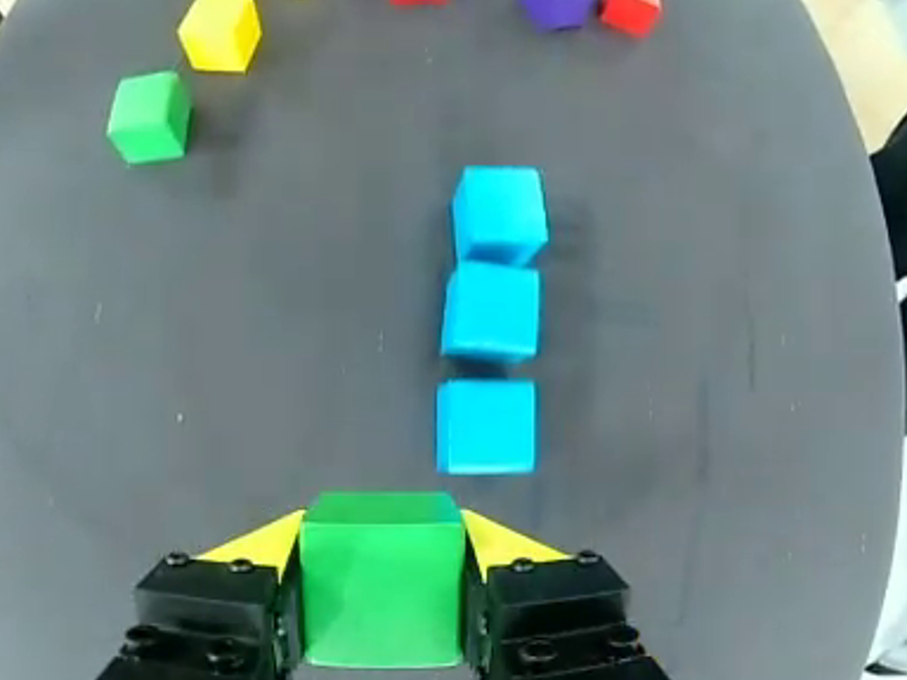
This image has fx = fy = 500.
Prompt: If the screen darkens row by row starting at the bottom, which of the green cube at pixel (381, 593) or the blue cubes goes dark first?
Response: the green cube

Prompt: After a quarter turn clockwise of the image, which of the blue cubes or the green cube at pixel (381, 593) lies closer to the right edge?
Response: the blue cubes

